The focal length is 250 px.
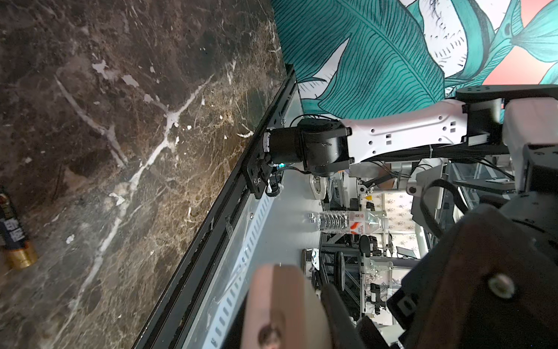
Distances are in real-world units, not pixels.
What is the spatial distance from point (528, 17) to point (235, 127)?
64.8 centimetres

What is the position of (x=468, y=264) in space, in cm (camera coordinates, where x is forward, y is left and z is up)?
(8.5, -6.5, -2.9)

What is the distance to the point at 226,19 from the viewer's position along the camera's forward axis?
359mm

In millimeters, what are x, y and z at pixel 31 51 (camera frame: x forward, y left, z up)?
(153, 149, 70)

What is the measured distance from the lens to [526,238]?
8.7 centimetres

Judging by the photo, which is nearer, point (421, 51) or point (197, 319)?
point (197, 319)

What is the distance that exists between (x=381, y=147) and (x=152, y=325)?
36.2 cm

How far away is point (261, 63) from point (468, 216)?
45.1 centimetres

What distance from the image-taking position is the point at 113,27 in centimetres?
20.1

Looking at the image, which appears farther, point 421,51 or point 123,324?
point 421,51

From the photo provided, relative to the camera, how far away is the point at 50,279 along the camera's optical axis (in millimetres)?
166

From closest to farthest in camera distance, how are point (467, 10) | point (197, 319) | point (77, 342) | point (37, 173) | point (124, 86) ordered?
point (37, 173) → point (77, 342) → point (124, 86) → point (197, 319) → point (467, 10)

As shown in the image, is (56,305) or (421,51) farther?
(421,51)

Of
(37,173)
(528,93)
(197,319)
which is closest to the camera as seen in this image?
(37,173)

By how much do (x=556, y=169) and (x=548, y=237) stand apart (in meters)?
0.067

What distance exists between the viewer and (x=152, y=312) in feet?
0.778

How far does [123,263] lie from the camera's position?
0.211 metres

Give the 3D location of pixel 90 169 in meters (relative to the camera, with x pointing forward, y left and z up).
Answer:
(0.186, 0.133, 0.004)

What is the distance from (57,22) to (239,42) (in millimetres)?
268

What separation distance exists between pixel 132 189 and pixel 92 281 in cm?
6.6

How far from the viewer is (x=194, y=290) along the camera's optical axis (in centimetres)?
28.6

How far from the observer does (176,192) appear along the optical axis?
264mm

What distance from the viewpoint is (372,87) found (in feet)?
2.161
